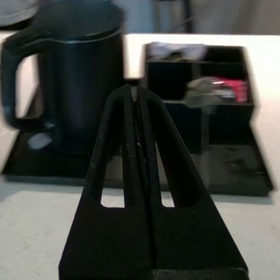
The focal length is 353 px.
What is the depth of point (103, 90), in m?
0.46
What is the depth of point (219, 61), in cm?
58.4
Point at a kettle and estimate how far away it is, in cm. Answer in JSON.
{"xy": [82, 74], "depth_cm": 43.6}
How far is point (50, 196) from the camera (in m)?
0.46
